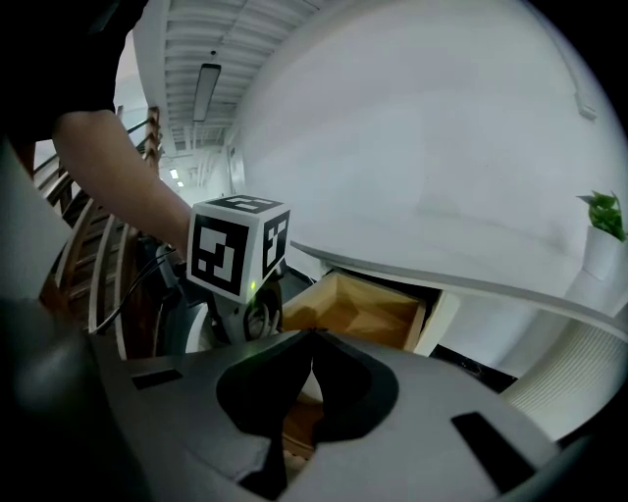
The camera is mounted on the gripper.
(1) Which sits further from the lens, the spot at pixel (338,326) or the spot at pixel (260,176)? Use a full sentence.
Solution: Between the spot at pixel (338,326) and the spot at pixel (260,176), the one that lies farther from the camera is the spot at pixel (260,176).
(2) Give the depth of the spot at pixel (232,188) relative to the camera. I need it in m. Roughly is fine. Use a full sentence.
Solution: The scene depth at the spot at pixel (232,188) is 2.95 metres.
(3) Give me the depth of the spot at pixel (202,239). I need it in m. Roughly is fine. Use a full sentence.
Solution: Relative to the camera, the spot at pixel (202,239) sits at a depth of 0.08 metres.
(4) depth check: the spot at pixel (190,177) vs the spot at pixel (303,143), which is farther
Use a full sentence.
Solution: Comparing how far the spot at pixel (190,177) and the spot at pixel (303,143) are from the camera, the farther is the spot at pixel (190,177).
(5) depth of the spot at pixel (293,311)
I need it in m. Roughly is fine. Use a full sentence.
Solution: The camera sees the spot at pixel (293,311) at a depth of 0.31 metres.
